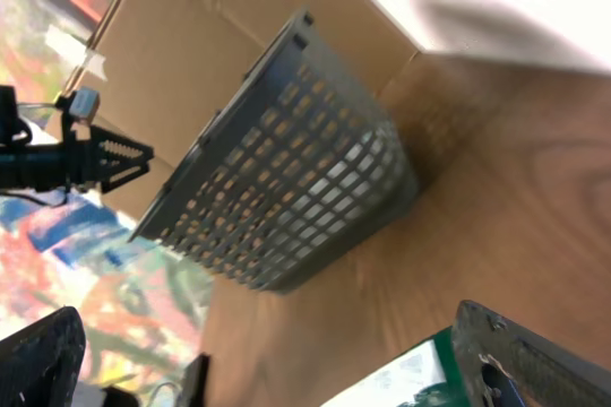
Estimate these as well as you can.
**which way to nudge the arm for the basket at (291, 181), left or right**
Right.

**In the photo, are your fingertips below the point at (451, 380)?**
No.

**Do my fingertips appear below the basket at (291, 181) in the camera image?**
Yes.

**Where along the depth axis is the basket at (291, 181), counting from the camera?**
48.7 centimetres.

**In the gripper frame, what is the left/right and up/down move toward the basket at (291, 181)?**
3.7 centimetres right, then 10.7 centimetres down.

